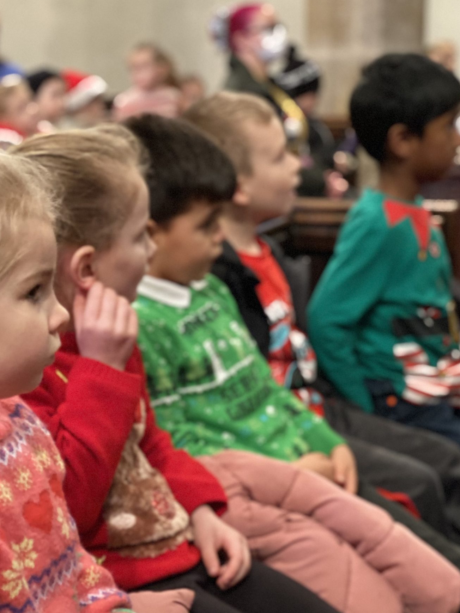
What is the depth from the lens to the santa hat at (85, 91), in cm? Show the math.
Edge pixels: (67, 87), (107, 87)
Physical size parallel to the image plane ≈ 25.0 cm
Apparent size = 107 − 67 = 40 px
Focal length ≈ 1060 px
Depth = focal length × physical size ÷ apparent size = 1060 × 25.0 ÷ 40 = 662.5 cm
